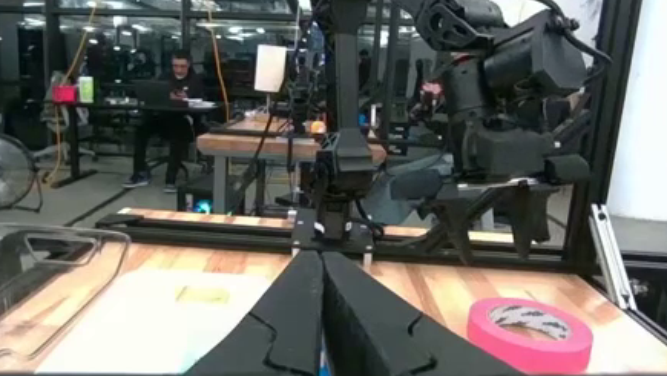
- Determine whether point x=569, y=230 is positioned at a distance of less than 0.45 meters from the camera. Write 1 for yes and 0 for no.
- 0
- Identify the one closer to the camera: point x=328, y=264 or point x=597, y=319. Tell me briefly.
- Point x=328, y=264 is closer.
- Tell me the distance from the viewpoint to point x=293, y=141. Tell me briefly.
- About 2.005 meters from the camera.
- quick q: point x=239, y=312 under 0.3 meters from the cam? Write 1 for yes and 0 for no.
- 0
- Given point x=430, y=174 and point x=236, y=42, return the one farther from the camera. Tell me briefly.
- I'd go with point x=236, y=42.
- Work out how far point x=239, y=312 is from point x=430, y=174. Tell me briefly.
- Straight line: 0.233 meters.
